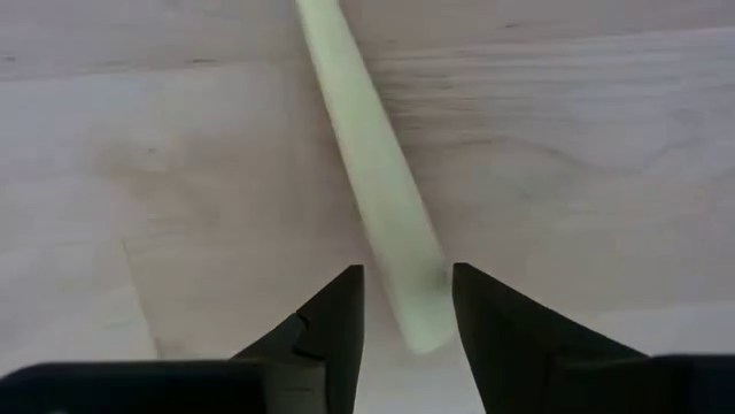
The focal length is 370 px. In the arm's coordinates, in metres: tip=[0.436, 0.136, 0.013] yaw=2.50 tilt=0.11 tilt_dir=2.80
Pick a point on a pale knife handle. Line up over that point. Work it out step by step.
Pale knife handle: pixel (379, 196)
Going straight down, the gripper lands at: (399, 262)
Error right in the image ≈ -0.006 m
Error up in the image ≈ 0.022 m
Image right, in the arm's axes = (cos(yaw), sin(yaw)) = (cos(2.50), sin(2.50)) = (-0.801, 0.598)
Image up, in the arm's axes = (-sin(yaw), cos(yaw)) = (-0.598, -0.801)
Move = error right · image right + error up · image up = -0.006 · (-0.801, 0.598) + 0.022 · (-0.598, -0.801) = (-0.008, -0.021) m
New position = tip + move = (0.436, 0.136) + (-0.008, -0.021) = (0.428, 0.115) m
Distance to move = √((-0.008)² + (-0.021)²) = 0.022 m
Lined up to begin with (within 0.02 m)? 0.022 ≥ 0.02, so no
